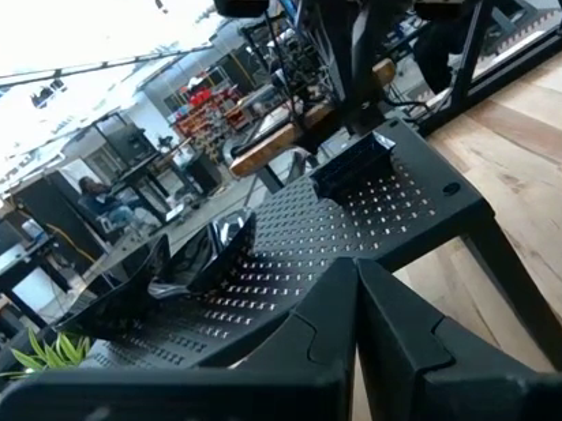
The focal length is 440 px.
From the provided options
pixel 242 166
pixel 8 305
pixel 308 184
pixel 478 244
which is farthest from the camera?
pixel 8 305

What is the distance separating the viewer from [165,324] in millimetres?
328

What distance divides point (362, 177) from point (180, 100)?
4584 millimetres

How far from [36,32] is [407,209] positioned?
4.84m

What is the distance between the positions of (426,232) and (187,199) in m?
4.45

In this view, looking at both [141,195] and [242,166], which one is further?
[141,195]

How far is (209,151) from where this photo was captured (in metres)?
4.61

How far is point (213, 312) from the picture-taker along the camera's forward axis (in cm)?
29.1

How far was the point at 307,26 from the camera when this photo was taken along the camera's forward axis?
0.972ft

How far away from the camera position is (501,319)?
31.3 centimetres

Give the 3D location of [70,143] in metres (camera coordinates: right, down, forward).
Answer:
(-1.983, -0.635, 4.363)

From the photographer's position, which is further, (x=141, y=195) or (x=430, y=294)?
(x=141, y=195)

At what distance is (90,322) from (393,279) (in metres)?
0.33

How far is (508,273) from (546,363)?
91 mm

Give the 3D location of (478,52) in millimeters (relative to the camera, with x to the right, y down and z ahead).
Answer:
(316, -254, 678)

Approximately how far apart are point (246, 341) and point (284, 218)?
0.443ft

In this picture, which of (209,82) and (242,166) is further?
(209,82)

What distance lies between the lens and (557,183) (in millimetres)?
399

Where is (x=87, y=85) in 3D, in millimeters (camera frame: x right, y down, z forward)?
(-1899, -1246, 4538)

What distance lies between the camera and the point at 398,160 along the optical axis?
310 millimetres

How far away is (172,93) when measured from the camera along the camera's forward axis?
461.9 cm

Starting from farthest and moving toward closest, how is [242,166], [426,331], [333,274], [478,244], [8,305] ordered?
[8,305]
[242,166]
[478,244]
[333,274]
[426,331]

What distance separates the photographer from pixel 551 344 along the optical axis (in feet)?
0.74
